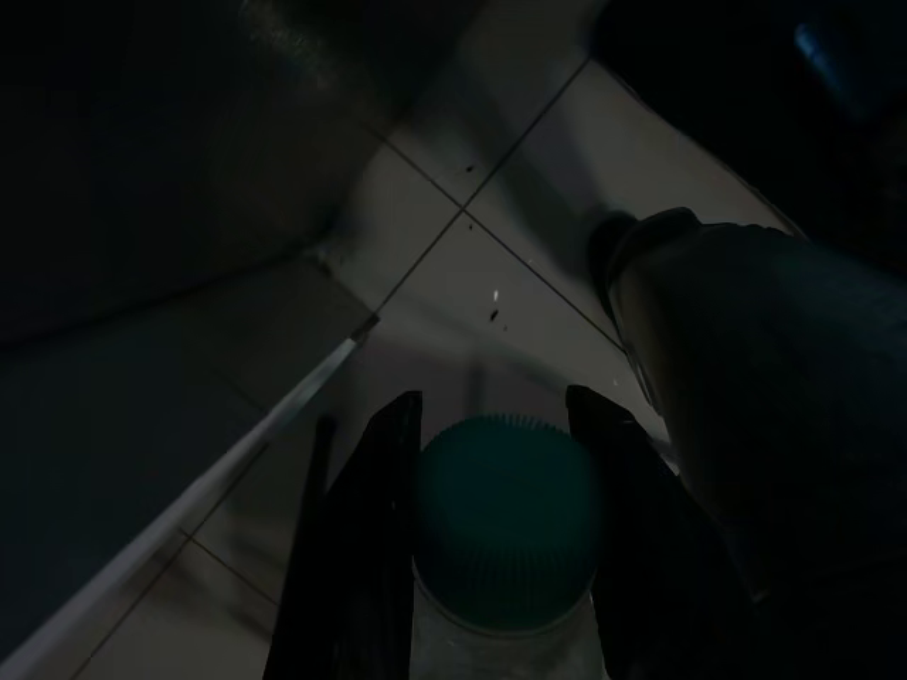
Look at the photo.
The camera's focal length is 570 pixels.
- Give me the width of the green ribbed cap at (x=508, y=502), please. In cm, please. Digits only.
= 2.5
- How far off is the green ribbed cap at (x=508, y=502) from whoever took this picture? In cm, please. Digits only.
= 7.7
